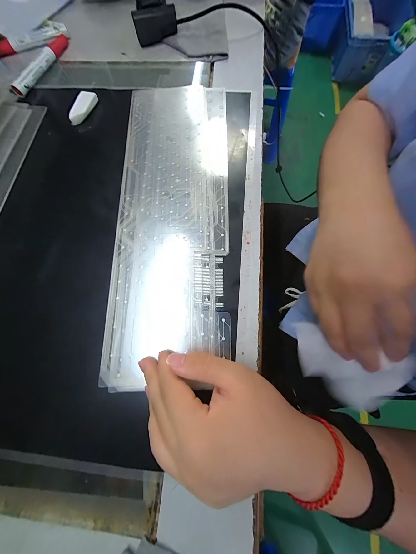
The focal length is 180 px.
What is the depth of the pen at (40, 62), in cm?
30.2
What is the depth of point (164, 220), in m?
0.230
